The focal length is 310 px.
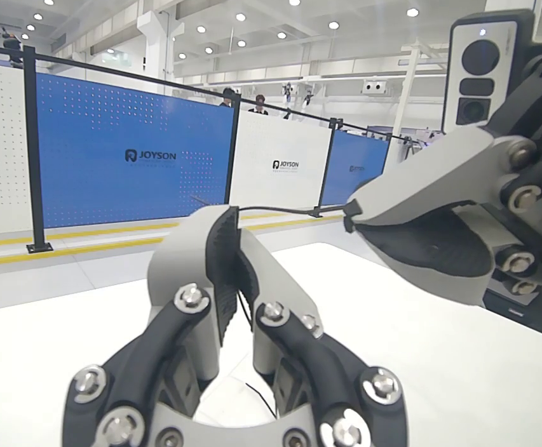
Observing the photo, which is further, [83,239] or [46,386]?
[83,239]

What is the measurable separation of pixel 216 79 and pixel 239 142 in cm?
419.5

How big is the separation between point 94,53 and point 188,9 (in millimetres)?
2173

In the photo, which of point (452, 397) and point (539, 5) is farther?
point (539, 5)

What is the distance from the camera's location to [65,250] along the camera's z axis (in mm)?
1727

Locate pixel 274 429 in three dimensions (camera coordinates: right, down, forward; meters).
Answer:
(0.001, 0.043, 0.062)

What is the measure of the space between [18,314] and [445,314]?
2.212 ft

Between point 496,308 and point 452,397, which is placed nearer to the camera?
point 452,397

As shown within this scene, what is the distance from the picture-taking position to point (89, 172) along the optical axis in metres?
1.71

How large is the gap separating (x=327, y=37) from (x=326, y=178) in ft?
12.48

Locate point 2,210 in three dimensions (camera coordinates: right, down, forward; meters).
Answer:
(-1.461, -0.074, 1.454)

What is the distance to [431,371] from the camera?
404 millimetres

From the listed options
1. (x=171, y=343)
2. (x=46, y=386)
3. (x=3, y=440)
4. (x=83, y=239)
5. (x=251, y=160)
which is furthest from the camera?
(x=251, y=160)

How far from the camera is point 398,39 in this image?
550.7 cm

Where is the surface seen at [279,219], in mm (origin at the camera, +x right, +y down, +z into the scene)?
(87, -42, 3250)

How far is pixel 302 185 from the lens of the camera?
3.32 m

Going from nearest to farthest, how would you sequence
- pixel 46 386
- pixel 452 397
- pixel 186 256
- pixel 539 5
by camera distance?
pixel 186 256
pixel 46 386
pixel 452 397
pixel 539 5

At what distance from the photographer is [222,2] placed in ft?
17.65

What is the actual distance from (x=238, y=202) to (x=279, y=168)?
547 mm

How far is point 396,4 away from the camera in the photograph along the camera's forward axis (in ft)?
16.96

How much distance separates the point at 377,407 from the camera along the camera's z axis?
7.0 centimetres

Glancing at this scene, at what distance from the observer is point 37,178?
151.0 cm

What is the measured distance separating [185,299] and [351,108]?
656.4cm
